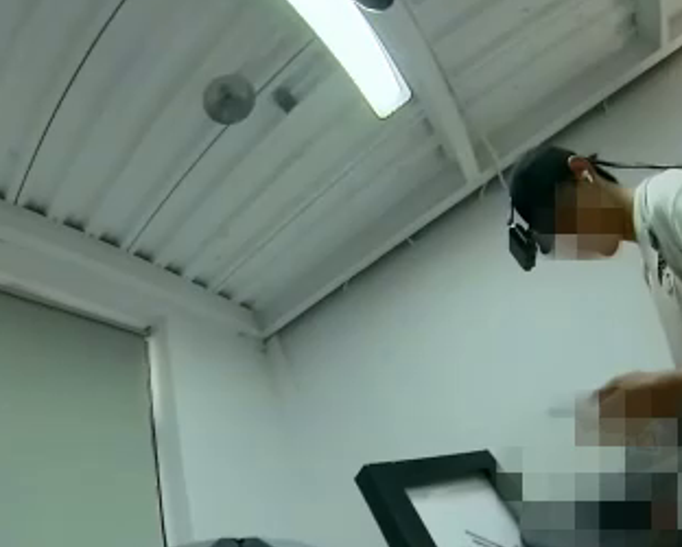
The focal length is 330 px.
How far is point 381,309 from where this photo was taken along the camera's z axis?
242.3 cm

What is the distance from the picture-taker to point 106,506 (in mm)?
940

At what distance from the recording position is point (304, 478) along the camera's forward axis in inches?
78.91

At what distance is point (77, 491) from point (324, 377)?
178.0cm

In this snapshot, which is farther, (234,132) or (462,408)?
(462,408)

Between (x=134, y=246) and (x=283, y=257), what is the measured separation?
40.56 inches

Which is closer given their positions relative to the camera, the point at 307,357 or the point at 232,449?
the point at 232,449

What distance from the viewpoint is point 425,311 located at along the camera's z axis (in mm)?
2275

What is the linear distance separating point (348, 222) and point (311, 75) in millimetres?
1012

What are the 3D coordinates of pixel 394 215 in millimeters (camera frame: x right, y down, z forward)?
(370, -400, 2444)

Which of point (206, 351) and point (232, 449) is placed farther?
point (206, 351)

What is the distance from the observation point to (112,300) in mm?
1661

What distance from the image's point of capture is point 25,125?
1.087 m

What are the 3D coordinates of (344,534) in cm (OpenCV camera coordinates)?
(13.1, 161.2, 171.6)

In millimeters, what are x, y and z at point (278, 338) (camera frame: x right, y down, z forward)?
(-503, 528, 2706)

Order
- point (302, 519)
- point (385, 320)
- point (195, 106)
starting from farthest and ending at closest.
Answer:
1. point (385, 320)
2. point (302, 519)
3. point (195, 106)

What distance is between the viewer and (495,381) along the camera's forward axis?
1889 mm

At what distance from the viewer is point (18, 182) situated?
1.205m

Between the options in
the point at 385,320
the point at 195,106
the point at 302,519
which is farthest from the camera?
the point at 385,320

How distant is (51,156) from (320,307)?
207.7 cm

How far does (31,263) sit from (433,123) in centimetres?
239.4

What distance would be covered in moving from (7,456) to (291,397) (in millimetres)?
1932

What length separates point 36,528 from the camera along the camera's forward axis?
0.625m
